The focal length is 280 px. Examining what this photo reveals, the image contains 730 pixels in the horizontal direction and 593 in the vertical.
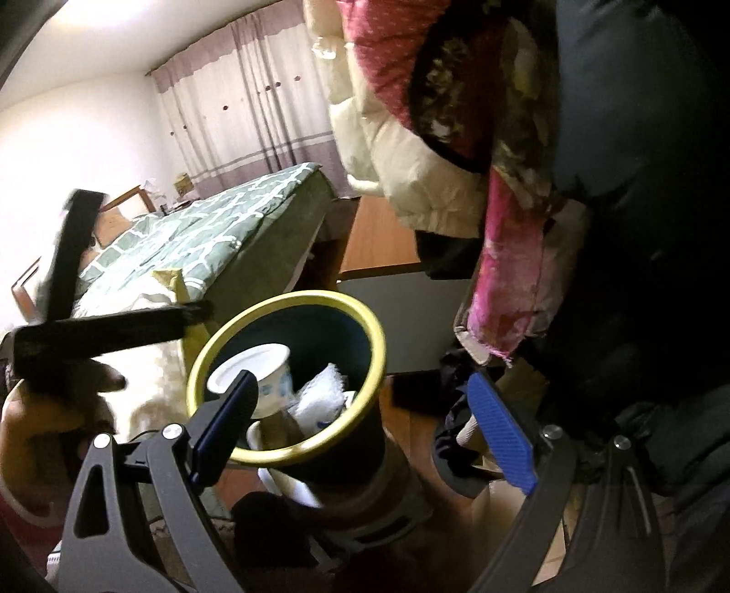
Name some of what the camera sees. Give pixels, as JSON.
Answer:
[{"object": "bowl", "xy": [256, 379]}]

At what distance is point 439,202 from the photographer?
0.751 ft

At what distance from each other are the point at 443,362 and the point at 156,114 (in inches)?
158.38

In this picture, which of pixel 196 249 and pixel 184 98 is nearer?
pixel 196 249

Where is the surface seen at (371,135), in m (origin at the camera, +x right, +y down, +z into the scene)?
(0.009, -0.156, 0.237)

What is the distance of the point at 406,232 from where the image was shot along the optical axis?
2.388 feet

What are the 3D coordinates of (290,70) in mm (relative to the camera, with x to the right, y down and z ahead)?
(-714, -2300, 2059)

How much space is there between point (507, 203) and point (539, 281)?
0.060m

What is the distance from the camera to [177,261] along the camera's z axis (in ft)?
3.247

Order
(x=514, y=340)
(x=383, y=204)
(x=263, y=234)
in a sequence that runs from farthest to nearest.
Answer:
1. (x=263, y=234)
2. (x=383, y=204)
3. (x=514, y=340)

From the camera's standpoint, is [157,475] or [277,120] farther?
[277,120]

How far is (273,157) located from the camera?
104.14 inches

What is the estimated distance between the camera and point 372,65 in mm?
141

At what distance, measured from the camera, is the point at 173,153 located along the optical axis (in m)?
2.585

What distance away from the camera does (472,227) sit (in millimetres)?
255

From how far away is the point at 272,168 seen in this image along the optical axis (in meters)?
2.713

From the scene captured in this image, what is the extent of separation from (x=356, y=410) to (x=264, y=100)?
314.6 centimetres

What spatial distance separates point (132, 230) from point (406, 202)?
2713 millimetres
